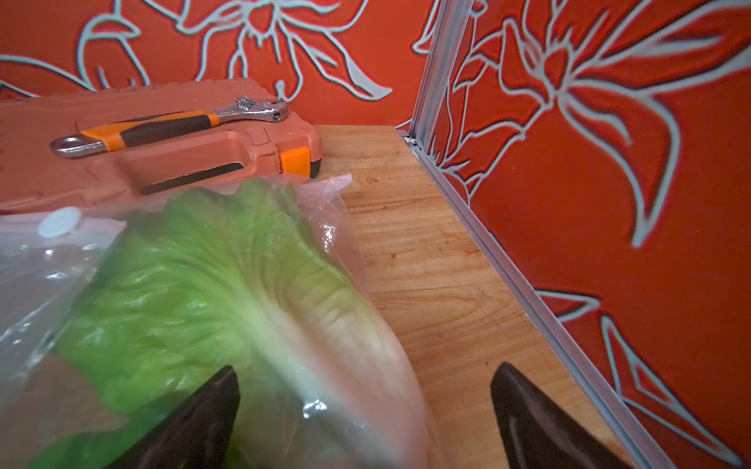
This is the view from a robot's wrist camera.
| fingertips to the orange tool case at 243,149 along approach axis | 21.4 cm |
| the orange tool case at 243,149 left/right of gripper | Left |
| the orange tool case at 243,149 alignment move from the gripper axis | Left by 13.0 cm and up by 3.5 cm |
